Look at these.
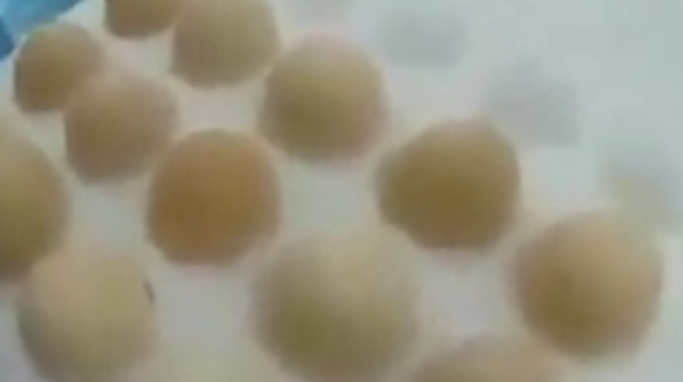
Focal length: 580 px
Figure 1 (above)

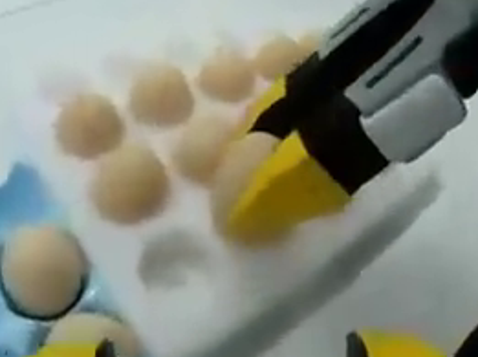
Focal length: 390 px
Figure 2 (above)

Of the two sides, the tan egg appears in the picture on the left.
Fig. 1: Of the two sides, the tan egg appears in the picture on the right.
